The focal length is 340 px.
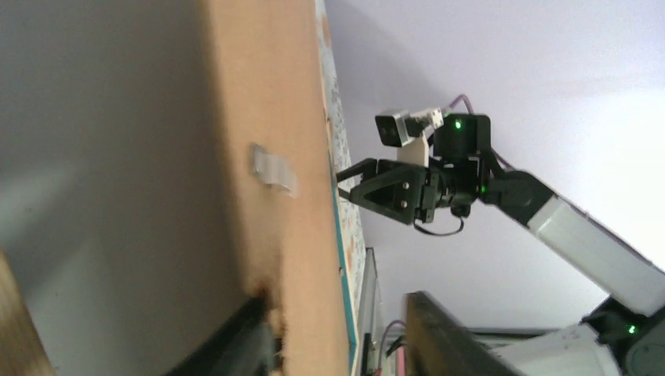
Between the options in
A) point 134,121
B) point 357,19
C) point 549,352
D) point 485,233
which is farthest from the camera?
point 485,233

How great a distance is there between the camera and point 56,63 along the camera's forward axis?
4.13 inches

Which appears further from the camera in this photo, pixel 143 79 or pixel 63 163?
pixel 143 79

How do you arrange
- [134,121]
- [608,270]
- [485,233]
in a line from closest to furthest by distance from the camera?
[134,121] < [608,270] < [485,233]

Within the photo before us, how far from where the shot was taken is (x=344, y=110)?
625 millimetres

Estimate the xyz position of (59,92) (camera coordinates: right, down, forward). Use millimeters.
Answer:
(-86, -30, 105)

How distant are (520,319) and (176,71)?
0.906 m

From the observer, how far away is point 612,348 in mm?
431

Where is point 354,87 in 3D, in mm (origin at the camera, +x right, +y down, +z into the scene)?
(37, -177, 604)

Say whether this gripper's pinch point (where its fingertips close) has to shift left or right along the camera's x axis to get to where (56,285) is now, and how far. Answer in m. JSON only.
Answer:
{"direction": "left", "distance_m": 0.084}

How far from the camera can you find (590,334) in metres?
0.446

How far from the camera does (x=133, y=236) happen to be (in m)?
0.129

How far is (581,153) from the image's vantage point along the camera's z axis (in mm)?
604

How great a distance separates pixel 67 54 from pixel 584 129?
0.709 meters

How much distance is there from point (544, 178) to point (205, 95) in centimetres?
65.1

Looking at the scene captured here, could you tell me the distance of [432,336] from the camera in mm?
66

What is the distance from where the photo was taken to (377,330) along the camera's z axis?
2.334 feet

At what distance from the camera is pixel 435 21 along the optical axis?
0.536 metres

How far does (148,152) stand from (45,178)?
4.3 cm

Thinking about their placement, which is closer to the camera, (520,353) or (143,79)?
(143,79)

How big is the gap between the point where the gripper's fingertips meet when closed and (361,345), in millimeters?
531

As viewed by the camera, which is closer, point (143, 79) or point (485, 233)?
point (143, 79)

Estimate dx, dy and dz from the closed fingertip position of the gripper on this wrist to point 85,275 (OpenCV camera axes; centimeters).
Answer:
(-8.2, -0.6, 1.4)

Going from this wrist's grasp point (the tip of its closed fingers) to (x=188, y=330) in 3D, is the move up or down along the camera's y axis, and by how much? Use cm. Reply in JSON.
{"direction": "down", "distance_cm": 3.2}

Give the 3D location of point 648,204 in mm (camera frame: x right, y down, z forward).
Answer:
(586, 33, 627)

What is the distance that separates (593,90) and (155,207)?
2.198 feet

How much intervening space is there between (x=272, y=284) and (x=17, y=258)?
6.9cm
